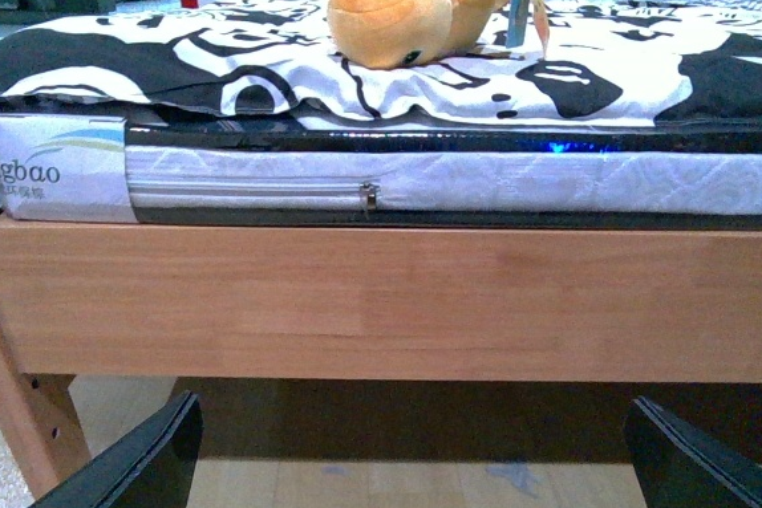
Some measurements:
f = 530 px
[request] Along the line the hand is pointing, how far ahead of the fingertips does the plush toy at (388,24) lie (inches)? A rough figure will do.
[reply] 15 inches
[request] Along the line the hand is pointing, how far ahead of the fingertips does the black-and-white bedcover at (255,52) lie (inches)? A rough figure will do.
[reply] 17 inches
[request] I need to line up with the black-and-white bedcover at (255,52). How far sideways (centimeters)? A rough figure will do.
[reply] 10 centimeters left
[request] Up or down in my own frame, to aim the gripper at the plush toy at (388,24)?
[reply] up
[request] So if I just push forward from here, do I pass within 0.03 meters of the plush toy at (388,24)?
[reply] no
